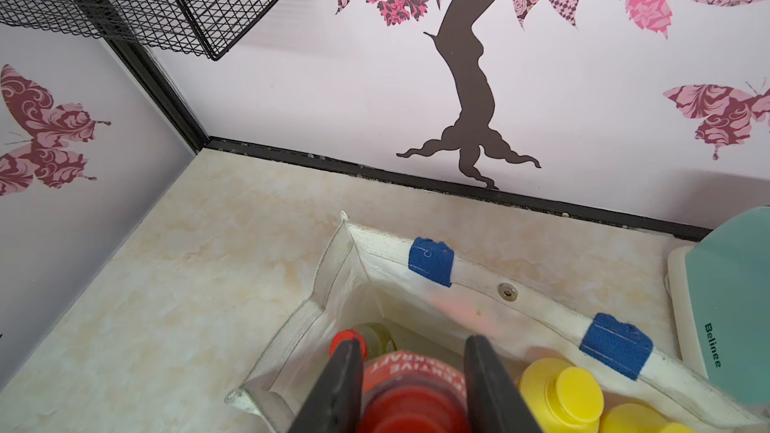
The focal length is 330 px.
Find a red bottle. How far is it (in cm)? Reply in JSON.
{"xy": [414, 431], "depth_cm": 7.0}
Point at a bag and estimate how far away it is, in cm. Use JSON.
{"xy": [402, 283], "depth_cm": 31.7}
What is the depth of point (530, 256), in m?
0.51
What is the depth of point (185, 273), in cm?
52.8
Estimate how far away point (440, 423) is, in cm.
7.2
